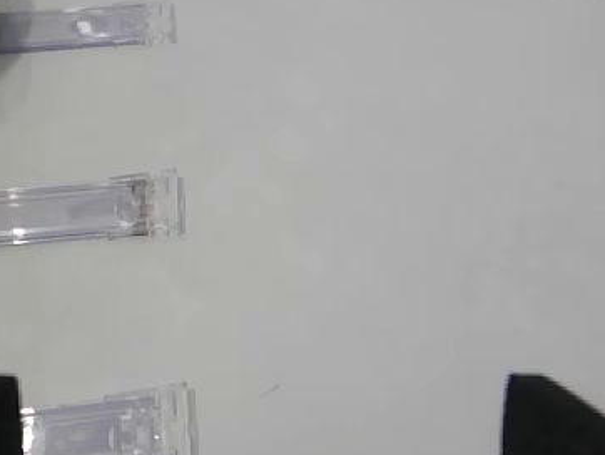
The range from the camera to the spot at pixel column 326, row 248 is 401 mm.
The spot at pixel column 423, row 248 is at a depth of 402 mm.
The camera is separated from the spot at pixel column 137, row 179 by 427 mm.
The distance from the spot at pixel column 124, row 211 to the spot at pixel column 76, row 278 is 46 mm.
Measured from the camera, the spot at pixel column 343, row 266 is 394 mm away.
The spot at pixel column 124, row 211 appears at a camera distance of 413 mm.
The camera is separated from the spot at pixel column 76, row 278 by 386 mm.
